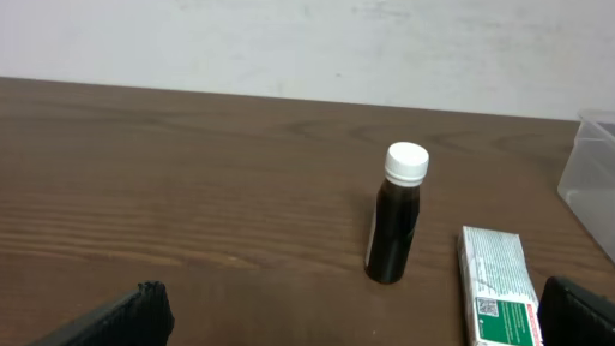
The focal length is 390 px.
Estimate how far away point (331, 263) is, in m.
0.328
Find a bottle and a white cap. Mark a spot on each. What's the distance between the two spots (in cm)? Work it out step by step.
Bottle: at (397, 206), depth ≈ 28.1 cm
White cap: at (408, 155), depth ≈ 27.1 cm
Difference in the image plane ≈ 3.7 cm
Depth difference = 28.1 − 27.1 = 1.0 cm
Distance = √(difference in the image plane² + depth difference²) = √(3.7² + 1.0²) = 3.8 cm
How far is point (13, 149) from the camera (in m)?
0.428
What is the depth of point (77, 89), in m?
0.571
